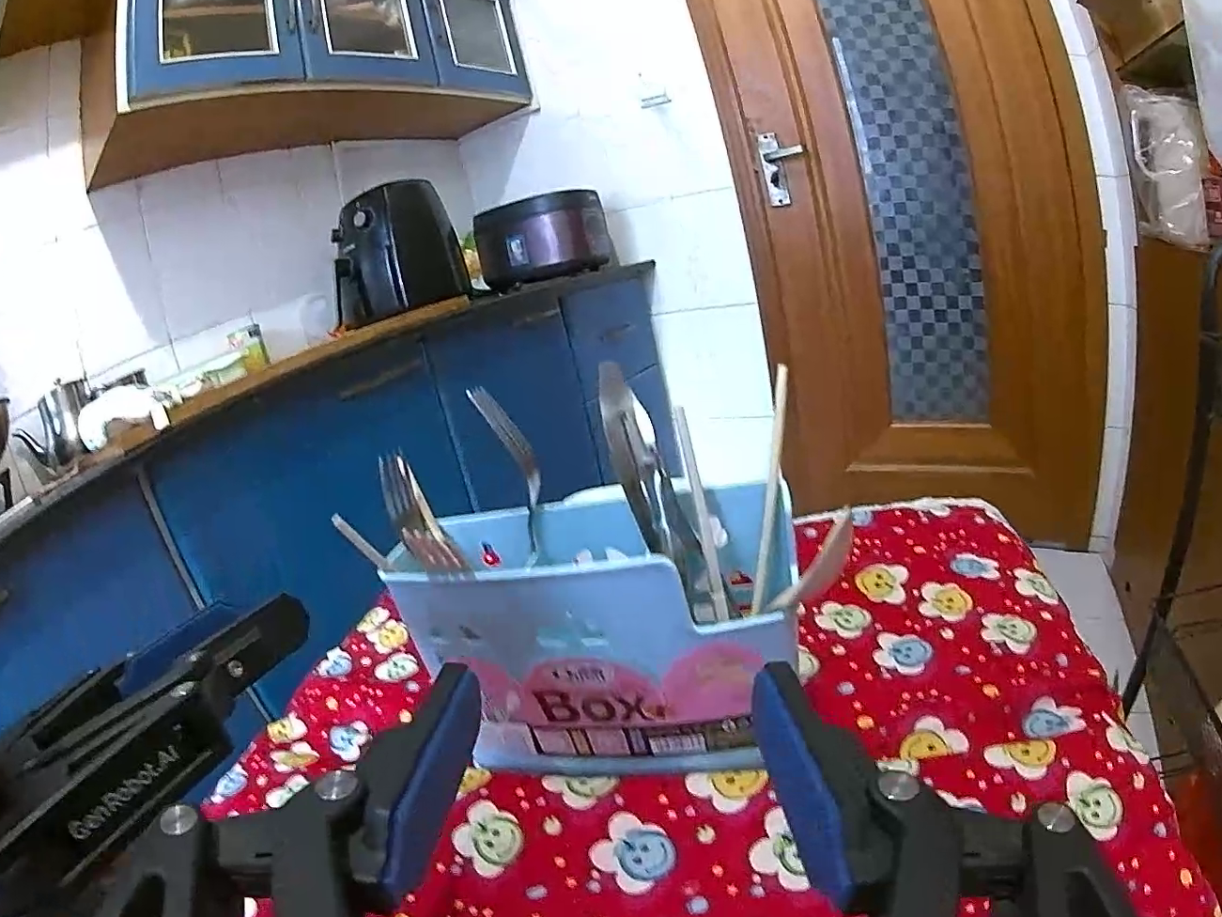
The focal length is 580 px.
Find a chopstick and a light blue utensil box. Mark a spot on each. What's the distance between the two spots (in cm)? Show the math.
Chopstick: at (765, 551), depth ≈ 26.0 cm
Light blue utensil box: at (598, 674), depth ≈ 24.4 cm
Difference in the image plane ≈ 9.3 cm
Depth difference = 26.0 − 24.4 = 1.6 cm
Distance = √(difference in the image plane² + depth difference²) = √(9.3² + 1.6²) = 9.4 cm
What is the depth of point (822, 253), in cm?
115.0
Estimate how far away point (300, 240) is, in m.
1.053
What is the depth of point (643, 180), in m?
1.267
